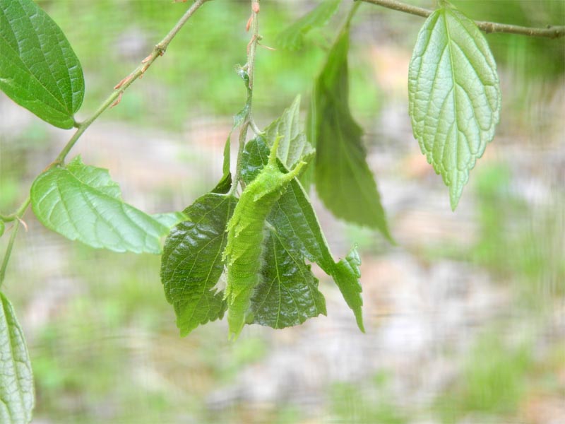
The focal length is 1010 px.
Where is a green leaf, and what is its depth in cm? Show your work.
Pixel: (342, 146)
Opposite edges: (342, 32), (357, 222)
Apparent size = sqrt((357 - 342)**2 + (222 - 32)**2) = 191 px
Real size ~ 4.4 cm
Depth = focal length * real size / apparent size = 1010 * 4.4 / 191 = 23.3 cm
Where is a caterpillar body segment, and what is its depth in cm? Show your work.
Pixel: (251, 237)
Opposite edges: (230, 335), (278, 138)
Apparent size = sqrt((278 - 230)**2 + (335 - 138)**2) = 203 px
Real size ~ 3.2 cm
Depth = focal length * real size / apparent size = 1010 * 3.2 / 203 = 15.9 cm
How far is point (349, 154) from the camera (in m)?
0.23
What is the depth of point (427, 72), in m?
0.17
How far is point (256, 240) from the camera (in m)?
0.16
